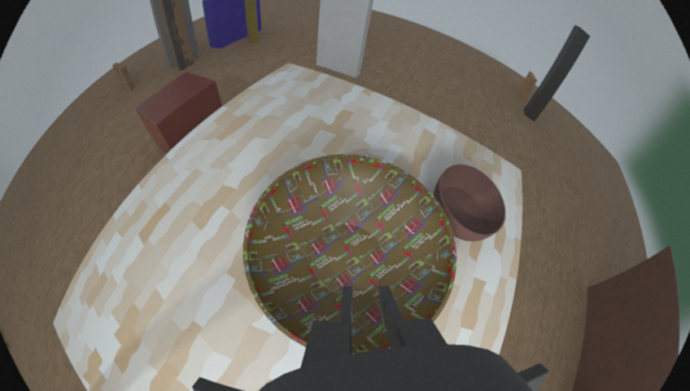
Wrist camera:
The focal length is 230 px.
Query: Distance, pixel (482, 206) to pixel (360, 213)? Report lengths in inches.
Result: about 9.5 inches
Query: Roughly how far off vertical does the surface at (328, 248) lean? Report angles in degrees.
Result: about 90 degrees
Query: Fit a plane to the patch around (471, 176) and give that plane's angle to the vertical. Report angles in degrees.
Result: about 8 degrees
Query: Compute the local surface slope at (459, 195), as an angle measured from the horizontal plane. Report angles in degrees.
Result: about 0 degrees
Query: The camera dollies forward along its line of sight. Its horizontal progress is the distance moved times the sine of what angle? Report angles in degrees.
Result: about 32 degrees
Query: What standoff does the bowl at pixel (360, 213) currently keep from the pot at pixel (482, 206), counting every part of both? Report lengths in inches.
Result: about 1.0 inches
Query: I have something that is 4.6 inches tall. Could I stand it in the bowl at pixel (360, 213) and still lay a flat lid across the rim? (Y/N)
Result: N
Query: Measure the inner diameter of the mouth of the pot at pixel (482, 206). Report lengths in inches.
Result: about 5.2 inches
